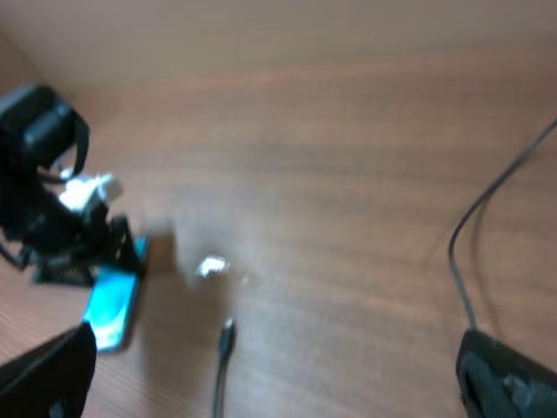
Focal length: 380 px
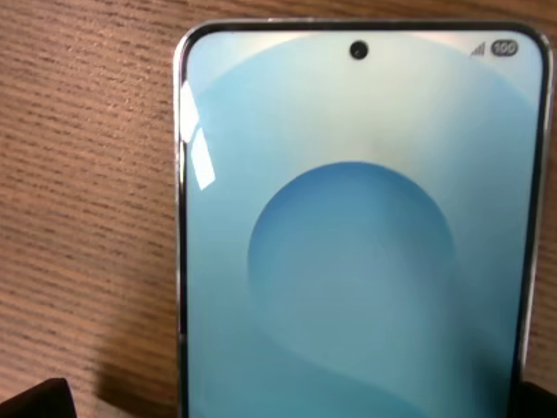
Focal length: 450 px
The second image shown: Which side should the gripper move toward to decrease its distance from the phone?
Right.
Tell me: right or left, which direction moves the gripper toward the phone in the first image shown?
Left.
